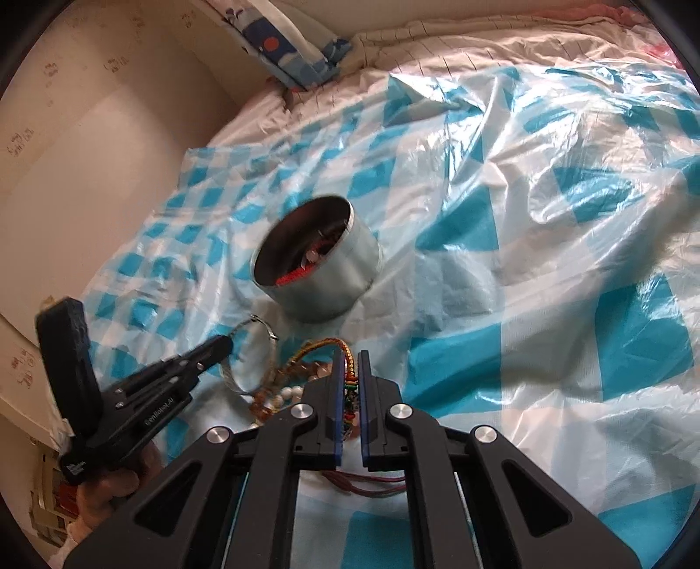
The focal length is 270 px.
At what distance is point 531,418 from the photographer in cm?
9.2

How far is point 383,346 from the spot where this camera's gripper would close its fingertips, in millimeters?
33

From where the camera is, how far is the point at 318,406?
86mm

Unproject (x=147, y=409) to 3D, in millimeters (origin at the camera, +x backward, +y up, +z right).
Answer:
(-109, -65, -115)

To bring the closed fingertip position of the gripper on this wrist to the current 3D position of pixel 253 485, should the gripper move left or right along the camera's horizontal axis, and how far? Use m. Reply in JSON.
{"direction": "left", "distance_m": 0.024}

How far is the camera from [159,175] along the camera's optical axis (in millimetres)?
737

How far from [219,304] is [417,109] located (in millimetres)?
389

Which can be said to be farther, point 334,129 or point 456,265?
point 334,129

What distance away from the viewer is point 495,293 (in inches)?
5.38

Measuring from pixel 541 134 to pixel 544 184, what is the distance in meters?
0.069

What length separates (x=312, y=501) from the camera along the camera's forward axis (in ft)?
0.336

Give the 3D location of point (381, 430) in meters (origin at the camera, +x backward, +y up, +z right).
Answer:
(-0.075, -0.042, 0.009)

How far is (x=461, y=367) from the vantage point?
122 millimetres

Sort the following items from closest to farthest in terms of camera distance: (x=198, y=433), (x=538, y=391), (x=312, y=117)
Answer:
(x=538, y=391) < (x=198, y=433) < (x=312, y=117)

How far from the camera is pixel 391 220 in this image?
231 mm

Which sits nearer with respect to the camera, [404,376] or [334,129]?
[404,376]

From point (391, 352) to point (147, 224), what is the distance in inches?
26.65

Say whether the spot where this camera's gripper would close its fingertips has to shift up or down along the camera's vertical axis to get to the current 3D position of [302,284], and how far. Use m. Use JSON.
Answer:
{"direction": "up", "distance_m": 0.043}

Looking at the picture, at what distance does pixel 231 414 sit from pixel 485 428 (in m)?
0.189

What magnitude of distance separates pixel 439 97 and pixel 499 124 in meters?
0.155

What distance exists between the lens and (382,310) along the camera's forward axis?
0.544 feet

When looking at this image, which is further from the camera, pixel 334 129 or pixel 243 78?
pixel 243 78

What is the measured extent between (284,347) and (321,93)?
0.827m

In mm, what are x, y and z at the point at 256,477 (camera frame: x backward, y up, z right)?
(-52, -45, -23)

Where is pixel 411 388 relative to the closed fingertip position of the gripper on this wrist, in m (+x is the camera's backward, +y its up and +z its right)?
(-0.009, -0.015, 0.032)

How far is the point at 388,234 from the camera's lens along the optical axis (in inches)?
8.77

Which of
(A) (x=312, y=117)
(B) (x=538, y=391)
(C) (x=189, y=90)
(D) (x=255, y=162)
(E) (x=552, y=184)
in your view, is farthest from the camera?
(C) (x=189, y=90)
